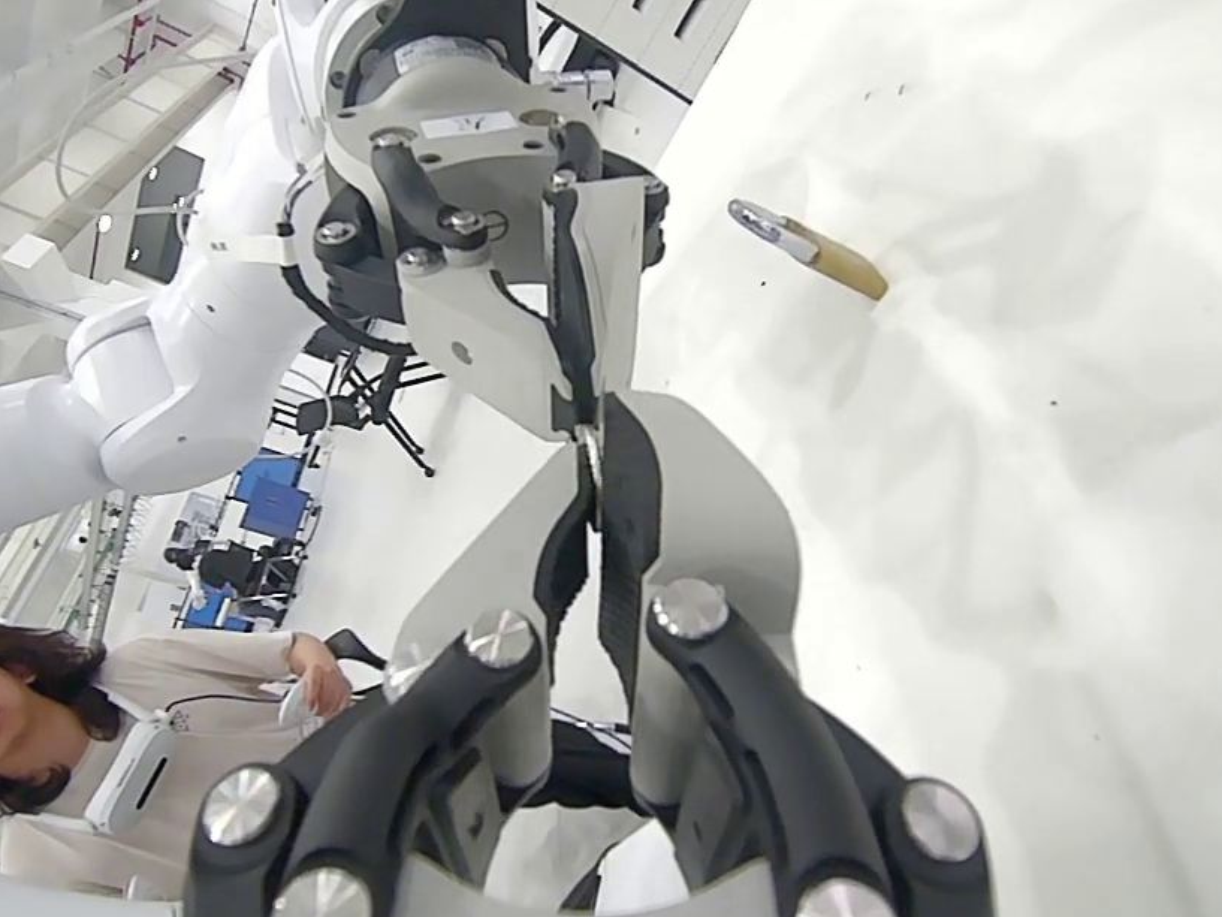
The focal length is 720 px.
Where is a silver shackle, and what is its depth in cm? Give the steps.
Pixel: (812, 252)
Opposite edges: (728, 203), (886, 289)
Span in the image = √((886 − 728)² + (289 − 203)²) = 180 px
Physical span ≈ 6.9 cm
Depth = focal length × physical span ÷ span in the image = 720 × 6.9 ÷ 180 = 27.6 cm
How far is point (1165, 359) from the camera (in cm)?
17.4
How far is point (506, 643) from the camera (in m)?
0.084
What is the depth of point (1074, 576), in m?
0.179
